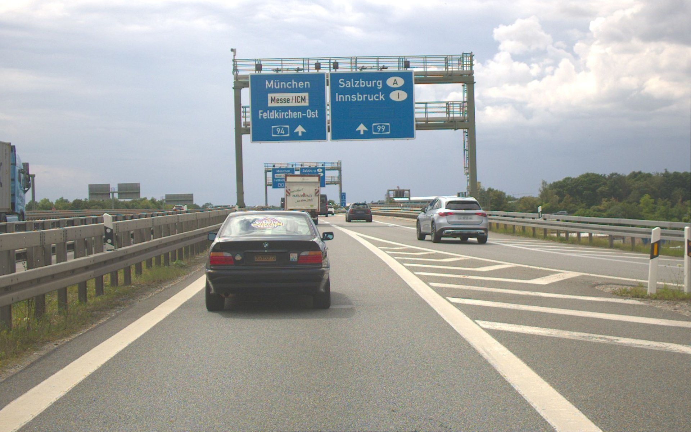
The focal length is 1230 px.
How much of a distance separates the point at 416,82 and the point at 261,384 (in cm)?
6714

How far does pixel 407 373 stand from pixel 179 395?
2.22m

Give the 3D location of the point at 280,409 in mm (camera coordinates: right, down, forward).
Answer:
(-460, 1450, 9102)

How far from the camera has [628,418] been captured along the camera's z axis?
341 inches

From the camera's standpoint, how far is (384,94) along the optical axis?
7645 cm

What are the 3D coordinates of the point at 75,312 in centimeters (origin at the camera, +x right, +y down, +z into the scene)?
(-356, 133, 1643)

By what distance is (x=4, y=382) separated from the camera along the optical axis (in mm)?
10507

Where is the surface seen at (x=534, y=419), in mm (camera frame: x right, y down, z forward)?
(1342, 1446, 8630)

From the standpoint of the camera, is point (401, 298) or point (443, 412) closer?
point (443, 412)

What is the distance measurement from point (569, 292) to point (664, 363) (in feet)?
28.4

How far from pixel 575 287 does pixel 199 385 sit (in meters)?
11.7

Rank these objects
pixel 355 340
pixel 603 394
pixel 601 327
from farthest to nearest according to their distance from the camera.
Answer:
pixel 601 327 → pixel 355 340 → pixel 603 394

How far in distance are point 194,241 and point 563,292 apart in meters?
10.6

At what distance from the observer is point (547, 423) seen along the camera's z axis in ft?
27.6

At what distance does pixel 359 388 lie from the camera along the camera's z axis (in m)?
10.1

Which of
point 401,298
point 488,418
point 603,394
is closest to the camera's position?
point 488,418

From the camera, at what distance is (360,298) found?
18.9 m

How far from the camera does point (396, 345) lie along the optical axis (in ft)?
42.1

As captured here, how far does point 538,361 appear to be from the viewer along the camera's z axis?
11.6 meters

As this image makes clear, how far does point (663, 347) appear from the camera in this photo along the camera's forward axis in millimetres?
12485

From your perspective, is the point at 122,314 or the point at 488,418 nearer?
the point at 488,418

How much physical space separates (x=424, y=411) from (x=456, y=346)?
3787 mm

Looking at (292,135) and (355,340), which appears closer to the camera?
(355,340)
